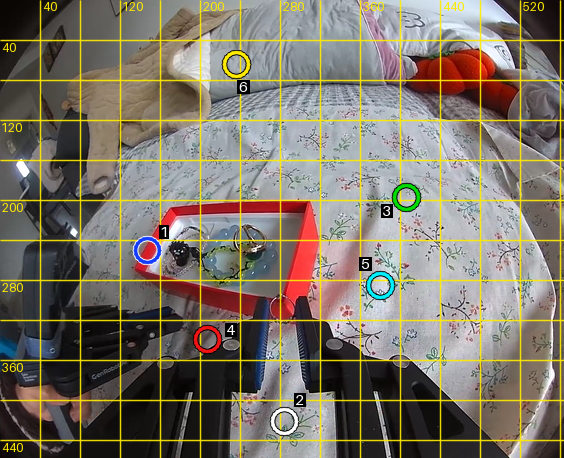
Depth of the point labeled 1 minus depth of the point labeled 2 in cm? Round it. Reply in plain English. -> Approximately 8cm.
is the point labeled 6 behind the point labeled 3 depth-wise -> yes
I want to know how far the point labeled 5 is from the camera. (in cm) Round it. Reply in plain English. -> The camera is 18cm from the point labeled 5.
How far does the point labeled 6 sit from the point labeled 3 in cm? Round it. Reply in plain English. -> I get 69cm.
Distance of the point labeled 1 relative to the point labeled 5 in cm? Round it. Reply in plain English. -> I'd say 25cm.
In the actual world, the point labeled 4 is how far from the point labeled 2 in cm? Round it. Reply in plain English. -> Approximately 10cm.
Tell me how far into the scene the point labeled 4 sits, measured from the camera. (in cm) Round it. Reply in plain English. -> The camera is 18cm from the point labeled 4.
